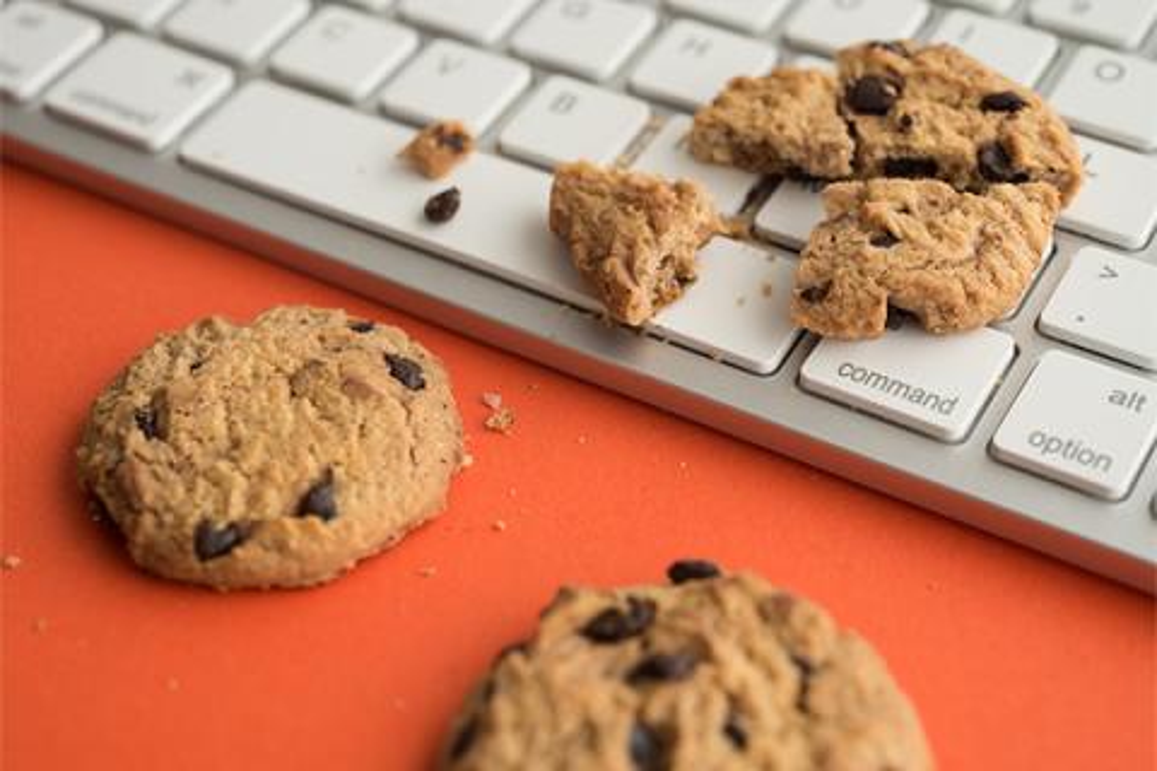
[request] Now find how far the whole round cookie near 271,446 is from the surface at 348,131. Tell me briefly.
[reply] That's roughly 60 millimeters.
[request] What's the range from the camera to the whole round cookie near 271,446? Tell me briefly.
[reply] That's 247 millimeters.
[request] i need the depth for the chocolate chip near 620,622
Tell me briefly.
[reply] Its depth is about 226 millimeters.
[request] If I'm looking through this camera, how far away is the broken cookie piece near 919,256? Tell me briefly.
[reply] I'd say 254 millimeters.
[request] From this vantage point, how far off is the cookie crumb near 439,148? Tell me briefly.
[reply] The depth is 281 millimeters.
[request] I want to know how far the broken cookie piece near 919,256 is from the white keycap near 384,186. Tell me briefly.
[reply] Estimated: 72 millimeters.
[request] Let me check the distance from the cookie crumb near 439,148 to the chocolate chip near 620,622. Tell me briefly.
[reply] Best guess: 82 millimeters.
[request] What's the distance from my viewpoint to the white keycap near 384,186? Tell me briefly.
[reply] It's roughly 280 millimeters from the lens.
